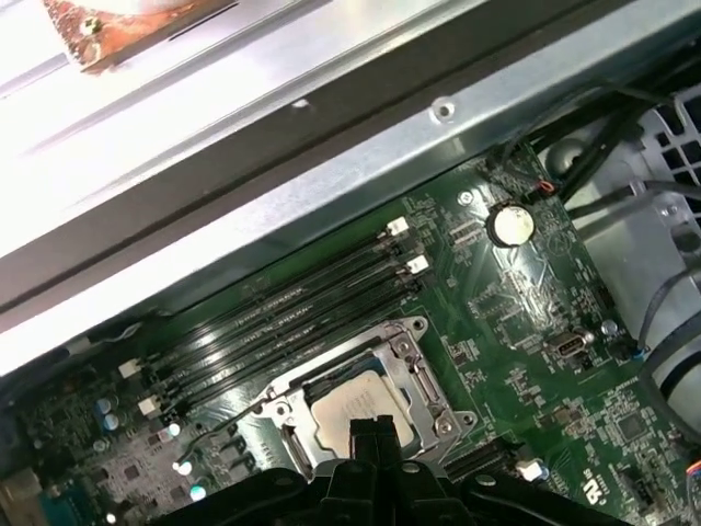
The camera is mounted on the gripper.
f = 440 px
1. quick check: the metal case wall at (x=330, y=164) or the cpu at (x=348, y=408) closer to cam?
metal case wall
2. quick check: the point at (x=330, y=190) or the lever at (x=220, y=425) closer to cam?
point at (x=330, y=190)
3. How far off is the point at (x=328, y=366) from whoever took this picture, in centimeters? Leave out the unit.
22.2
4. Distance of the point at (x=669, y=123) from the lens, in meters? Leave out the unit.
0.216
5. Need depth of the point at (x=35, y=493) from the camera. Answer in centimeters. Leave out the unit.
20.1
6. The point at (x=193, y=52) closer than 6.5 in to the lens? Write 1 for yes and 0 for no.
0
